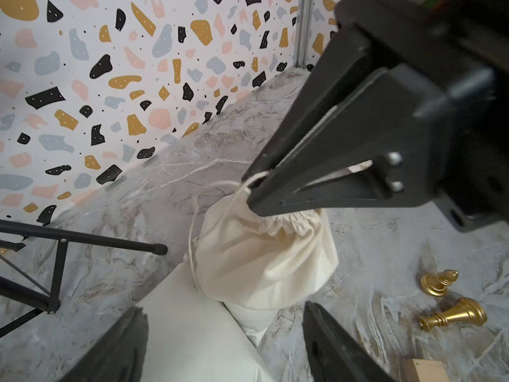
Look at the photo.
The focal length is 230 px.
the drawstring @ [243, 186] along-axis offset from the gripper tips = 4.2 cm
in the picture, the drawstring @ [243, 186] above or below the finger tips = above
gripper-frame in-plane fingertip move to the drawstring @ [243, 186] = 0.9 cm right / 3.5 cm up
